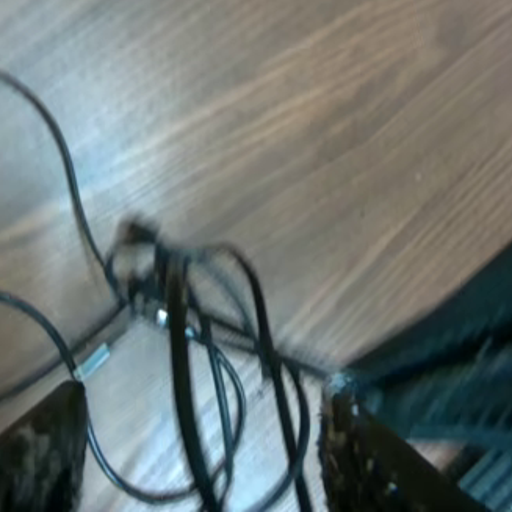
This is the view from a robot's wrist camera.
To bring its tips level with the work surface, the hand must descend 25.2 cm.
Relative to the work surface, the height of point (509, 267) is 25.6 cm.
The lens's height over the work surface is 34.1 cm.
